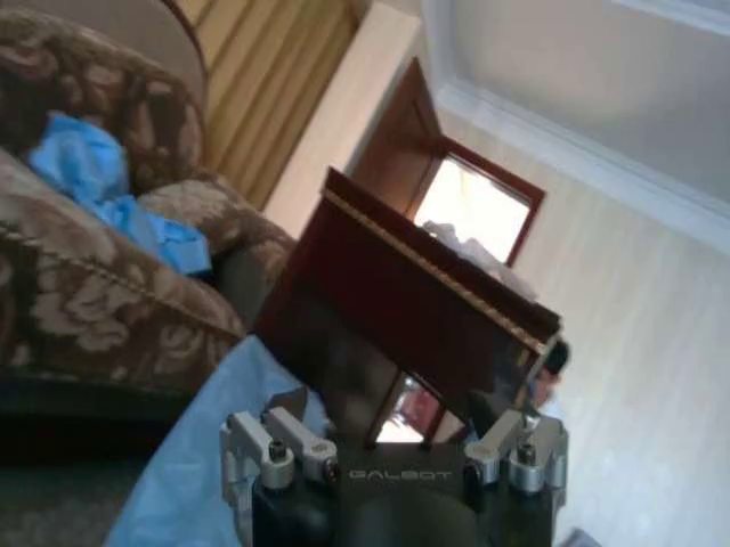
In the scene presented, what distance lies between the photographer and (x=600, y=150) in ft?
9.074

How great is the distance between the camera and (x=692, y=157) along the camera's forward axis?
7.603ft

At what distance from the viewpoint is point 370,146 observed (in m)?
2.502

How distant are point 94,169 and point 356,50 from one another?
89.74 inches

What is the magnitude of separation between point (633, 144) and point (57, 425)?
317.5 cm

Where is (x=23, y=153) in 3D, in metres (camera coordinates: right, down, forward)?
(-0.935, -0.249, 0.998)

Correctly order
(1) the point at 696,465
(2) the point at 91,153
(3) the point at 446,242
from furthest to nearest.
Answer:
(1) the point at 696,465 → (2) the point at 91,153 → (3) the point at 446,242

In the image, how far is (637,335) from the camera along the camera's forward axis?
2.441m

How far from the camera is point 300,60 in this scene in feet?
9.988

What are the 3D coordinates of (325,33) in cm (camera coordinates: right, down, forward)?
(-37.4, -154.2, 313.8)

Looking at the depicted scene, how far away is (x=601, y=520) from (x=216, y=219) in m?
2.530

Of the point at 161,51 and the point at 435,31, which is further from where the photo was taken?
the point at 435,31

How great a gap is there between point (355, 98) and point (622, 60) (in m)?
1.703

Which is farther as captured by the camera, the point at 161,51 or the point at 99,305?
the point at 161,51

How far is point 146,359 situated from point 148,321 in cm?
7.0

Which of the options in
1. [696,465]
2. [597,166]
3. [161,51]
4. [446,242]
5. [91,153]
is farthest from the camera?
[597,166]

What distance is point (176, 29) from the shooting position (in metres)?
1.653

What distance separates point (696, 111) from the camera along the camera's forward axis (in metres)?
2.103

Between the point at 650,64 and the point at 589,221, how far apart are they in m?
0.873

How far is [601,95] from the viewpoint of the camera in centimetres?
243.4

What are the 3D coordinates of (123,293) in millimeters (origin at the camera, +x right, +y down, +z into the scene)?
(-516, 27, 774)

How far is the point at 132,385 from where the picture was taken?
843 millimetres

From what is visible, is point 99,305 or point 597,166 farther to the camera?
point 597,166
